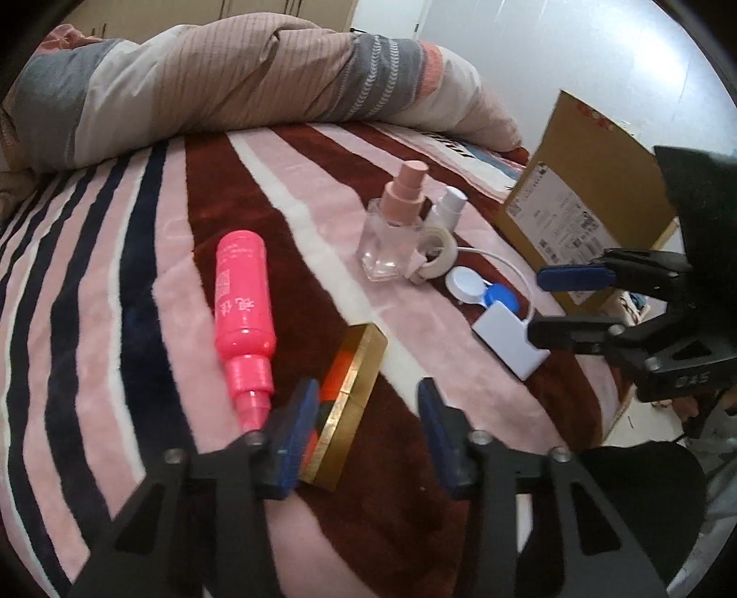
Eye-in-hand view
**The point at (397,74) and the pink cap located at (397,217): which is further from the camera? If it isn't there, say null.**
the point at (397,74)

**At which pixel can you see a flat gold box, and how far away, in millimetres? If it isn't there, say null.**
(349,400), 121 millimeters

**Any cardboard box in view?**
yes

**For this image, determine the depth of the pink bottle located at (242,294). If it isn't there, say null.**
135 millimeters

